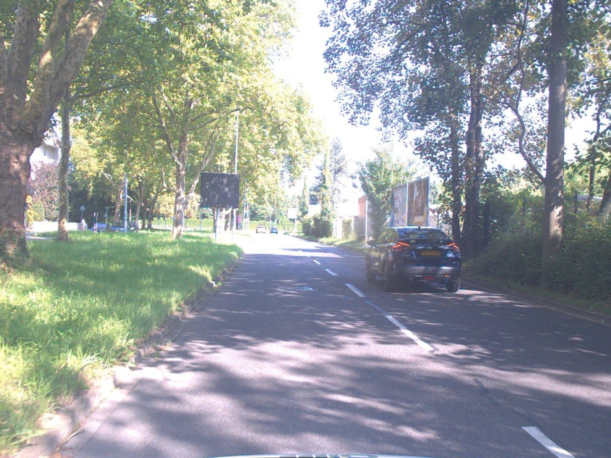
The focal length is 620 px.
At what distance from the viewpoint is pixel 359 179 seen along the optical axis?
37763 mm

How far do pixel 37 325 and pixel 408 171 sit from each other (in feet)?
98.2

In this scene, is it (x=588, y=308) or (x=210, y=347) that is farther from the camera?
(x=588, y=308)

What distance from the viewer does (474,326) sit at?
9.43 meters

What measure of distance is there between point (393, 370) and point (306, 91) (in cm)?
2911

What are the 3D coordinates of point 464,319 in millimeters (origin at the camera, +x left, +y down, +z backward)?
(-2622, 1421, -10226)

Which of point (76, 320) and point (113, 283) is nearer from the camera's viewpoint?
point (76, 320)

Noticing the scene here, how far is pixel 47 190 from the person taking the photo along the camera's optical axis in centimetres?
7854

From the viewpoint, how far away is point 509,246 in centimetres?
1670

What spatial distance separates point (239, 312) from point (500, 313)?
458 cm

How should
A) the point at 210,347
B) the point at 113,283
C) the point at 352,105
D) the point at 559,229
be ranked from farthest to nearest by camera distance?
1. the point at 352,105
2. the point at 559,229
3. the point at 113,283
4. the point at 210,347

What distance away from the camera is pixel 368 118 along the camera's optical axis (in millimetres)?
24187

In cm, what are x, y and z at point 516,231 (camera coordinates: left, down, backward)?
(-599, 6, -1758)

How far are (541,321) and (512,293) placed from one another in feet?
15.1

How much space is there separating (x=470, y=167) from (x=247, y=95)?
49.9 feet

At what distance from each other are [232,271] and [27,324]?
1331 centimetres

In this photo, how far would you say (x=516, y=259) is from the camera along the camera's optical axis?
1569 cm

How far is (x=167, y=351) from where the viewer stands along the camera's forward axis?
730cm

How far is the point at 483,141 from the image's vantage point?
19779 mm

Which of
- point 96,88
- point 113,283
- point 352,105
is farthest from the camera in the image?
point 96,88

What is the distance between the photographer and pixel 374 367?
663 centimetres

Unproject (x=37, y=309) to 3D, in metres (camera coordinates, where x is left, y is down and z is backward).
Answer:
(3.11, 0.89, -7.12)

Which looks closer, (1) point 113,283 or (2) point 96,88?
(1) point 113,283
